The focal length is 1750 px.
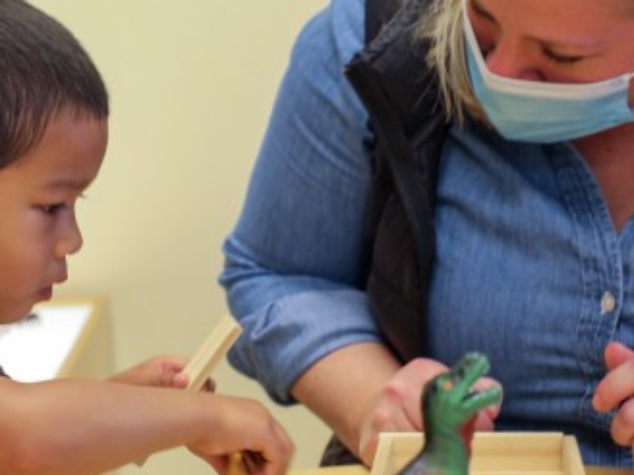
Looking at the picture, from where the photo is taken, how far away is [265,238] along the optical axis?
155 cm

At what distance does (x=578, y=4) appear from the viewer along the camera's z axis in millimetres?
1255

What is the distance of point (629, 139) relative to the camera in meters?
1.42

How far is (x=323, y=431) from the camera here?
8.60ft

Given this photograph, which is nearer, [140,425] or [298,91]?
[140,425]

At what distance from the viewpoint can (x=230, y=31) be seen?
8.08 ft

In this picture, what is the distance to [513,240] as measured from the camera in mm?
1422

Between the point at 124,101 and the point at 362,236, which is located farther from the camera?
the point at 124,101

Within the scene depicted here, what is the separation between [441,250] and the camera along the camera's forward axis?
1451 mm

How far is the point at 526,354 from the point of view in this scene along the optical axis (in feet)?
4.64

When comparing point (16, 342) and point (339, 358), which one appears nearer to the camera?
point (339, 358)

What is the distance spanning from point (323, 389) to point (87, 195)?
3.66 ft

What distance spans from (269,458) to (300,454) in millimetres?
1394

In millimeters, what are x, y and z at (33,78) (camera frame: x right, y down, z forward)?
(-208, -118, 1303)

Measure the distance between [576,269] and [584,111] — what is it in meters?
0.14

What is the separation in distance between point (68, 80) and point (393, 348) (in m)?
0.36

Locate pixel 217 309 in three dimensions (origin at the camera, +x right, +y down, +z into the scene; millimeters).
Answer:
(-142, 103, 2534)

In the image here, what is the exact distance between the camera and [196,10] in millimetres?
2455

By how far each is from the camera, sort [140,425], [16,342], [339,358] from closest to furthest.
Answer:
[140,425], [339,358], [16,342]

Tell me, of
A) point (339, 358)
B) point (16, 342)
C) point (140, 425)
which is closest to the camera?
point (140, 425)

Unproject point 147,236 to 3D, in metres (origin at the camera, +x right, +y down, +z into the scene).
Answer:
(-0.24, 0.00, 2.51)

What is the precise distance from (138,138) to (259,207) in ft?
3.15

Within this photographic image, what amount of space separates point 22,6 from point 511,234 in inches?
16.8
